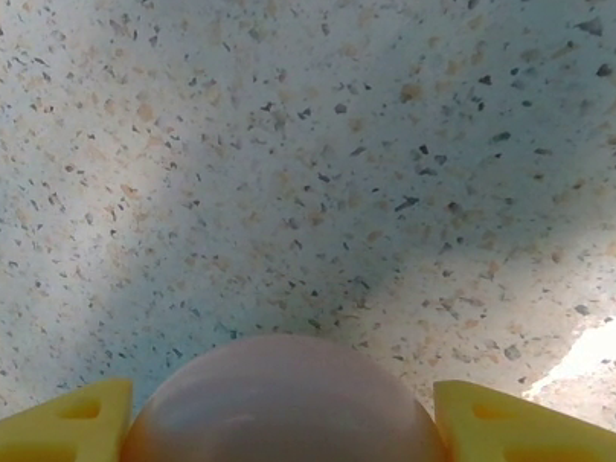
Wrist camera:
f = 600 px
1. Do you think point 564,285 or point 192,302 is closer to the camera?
Point 564,285
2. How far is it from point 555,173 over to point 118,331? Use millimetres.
Roughly 133 mm
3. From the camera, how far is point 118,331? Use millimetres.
Roughly 181 mm
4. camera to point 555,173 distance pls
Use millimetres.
Roughly 103 mm
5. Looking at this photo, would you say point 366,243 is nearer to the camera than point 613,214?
No
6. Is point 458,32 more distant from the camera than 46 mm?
Yes
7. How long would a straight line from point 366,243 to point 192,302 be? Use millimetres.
Roughly 56 mm
